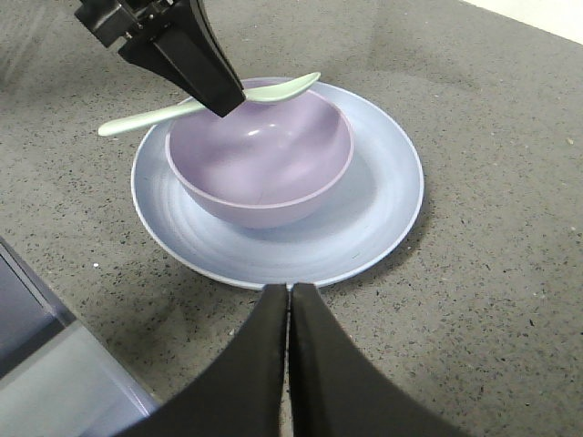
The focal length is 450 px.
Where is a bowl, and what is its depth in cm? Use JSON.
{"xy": [261, 166], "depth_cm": 39.0}
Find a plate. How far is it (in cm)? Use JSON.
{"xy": [369, 214], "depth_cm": 35.5}
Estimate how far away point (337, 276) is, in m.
0.29
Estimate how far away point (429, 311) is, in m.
0.31
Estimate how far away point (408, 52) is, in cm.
52.6
